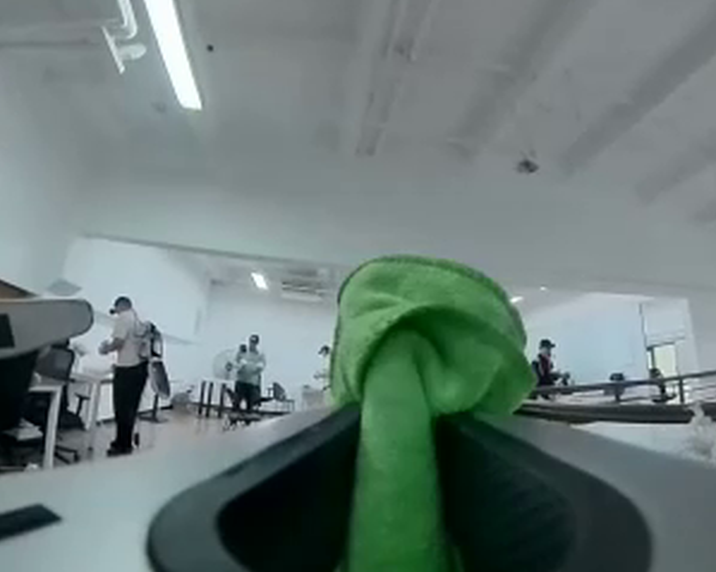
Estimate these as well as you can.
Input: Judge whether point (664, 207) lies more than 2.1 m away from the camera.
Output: yes
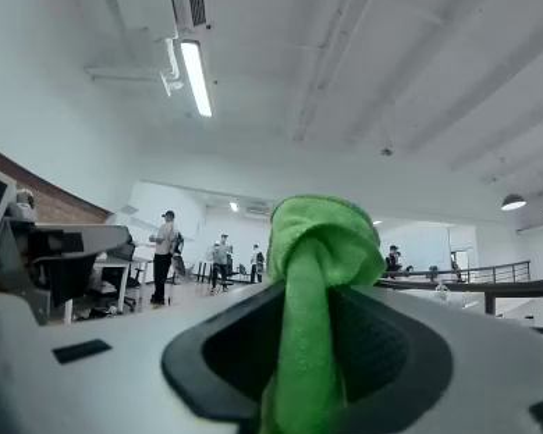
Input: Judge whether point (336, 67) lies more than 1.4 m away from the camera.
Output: yes
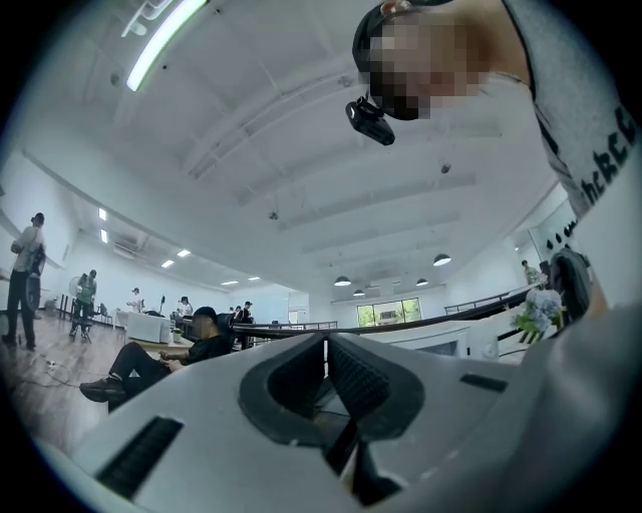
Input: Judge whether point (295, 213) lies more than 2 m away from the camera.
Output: yes
